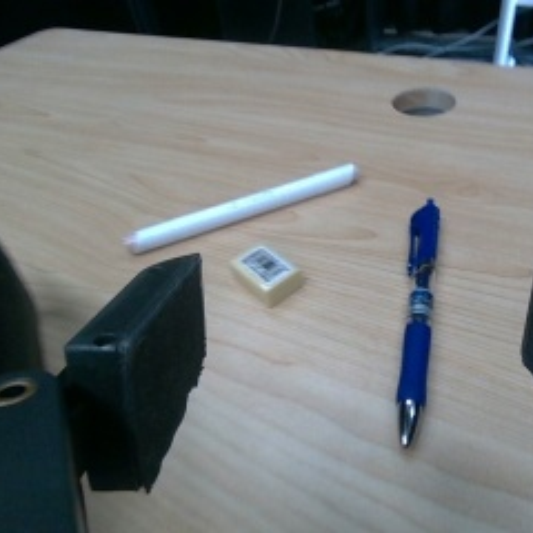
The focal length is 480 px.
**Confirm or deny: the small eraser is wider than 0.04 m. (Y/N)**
N

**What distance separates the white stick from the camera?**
around 0.281 m

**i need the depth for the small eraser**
around 0.239 m

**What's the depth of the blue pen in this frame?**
around 0.260 m

